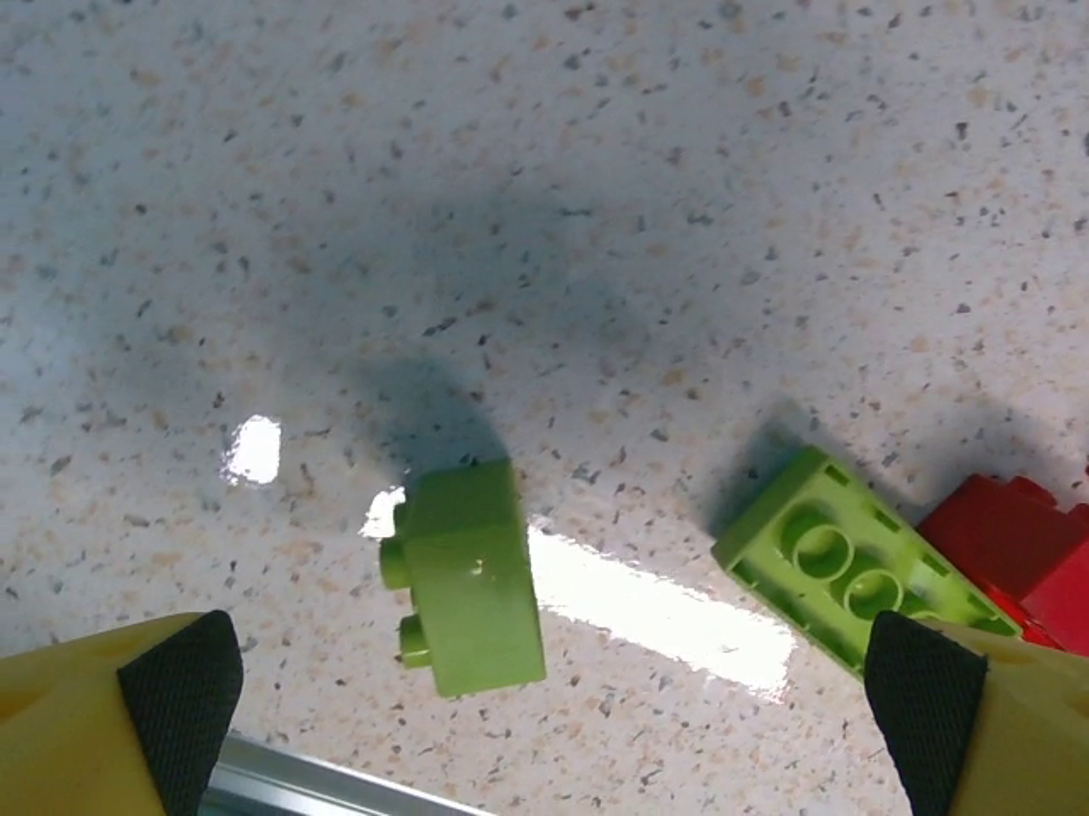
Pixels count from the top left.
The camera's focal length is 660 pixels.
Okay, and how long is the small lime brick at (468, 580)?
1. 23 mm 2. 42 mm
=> 2. 42 mm
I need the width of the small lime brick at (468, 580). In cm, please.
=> 2.0 cm
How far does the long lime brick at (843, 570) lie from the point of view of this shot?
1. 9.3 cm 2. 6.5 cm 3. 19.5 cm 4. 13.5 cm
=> 4. 13.5 cm
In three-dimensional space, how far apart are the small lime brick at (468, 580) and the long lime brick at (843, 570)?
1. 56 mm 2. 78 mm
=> 2. 78 mm
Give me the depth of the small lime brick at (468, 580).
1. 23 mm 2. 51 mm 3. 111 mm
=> 3. 111 mm
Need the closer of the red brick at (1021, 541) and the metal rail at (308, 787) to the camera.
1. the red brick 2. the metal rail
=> 1. the red brick
